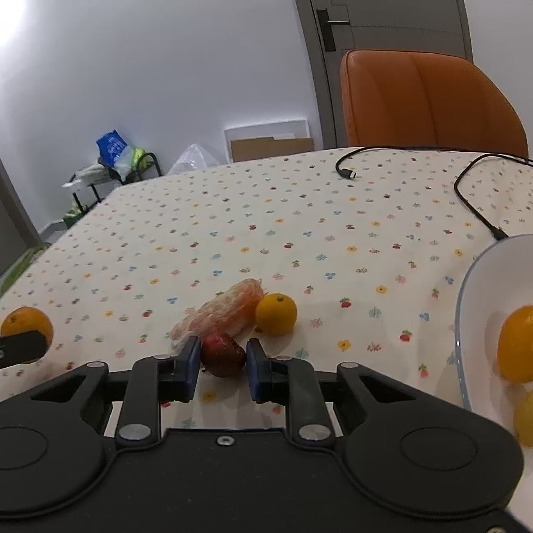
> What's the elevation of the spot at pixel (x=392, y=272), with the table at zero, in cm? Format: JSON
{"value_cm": 0.0}
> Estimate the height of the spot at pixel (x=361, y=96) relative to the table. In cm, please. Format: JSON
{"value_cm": 6.8}
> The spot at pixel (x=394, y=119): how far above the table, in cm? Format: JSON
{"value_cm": 2.3}
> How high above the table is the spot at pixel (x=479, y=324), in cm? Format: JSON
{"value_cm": 2.7}
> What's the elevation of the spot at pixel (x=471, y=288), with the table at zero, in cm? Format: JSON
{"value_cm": 3.5}
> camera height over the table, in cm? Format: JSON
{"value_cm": 14.3}
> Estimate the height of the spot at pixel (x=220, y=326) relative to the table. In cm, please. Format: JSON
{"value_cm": 1.8}
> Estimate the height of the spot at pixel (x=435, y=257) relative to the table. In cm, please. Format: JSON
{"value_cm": 0.0}
